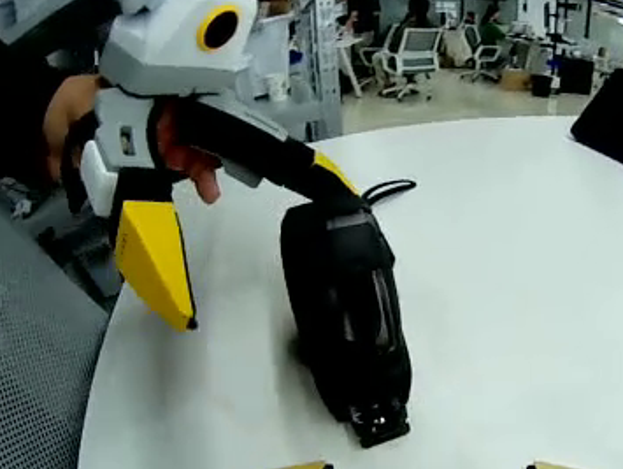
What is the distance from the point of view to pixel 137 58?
0.160 meters

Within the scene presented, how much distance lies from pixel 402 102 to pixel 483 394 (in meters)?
3.739

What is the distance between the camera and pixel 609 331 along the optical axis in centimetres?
16.2

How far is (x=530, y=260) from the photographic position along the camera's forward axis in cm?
23.1

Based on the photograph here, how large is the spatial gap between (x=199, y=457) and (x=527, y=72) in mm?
4736

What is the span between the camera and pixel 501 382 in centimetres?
15.8

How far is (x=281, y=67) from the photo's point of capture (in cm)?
111.6

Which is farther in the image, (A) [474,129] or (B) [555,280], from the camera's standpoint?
(A) [474,129]

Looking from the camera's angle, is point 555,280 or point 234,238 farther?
point 234,238

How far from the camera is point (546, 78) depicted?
3.451m

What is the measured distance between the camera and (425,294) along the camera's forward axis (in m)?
0.227

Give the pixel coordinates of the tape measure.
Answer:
(348,310)

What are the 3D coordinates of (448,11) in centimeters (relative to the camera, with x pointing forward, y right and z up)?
(442.4, 166.8, 329.4)

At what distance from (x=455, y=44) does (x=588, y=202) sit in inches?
191.65

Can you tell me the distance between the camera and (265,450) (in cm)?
15.9

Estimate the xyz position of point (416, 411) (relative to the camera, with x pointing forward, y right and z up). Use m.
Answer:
(0.158, 0.048, -0.085)

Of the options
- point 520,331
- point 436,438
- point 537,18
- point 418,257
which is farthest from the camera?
point 537,18

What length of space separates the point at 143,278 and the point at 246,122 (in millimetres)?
128
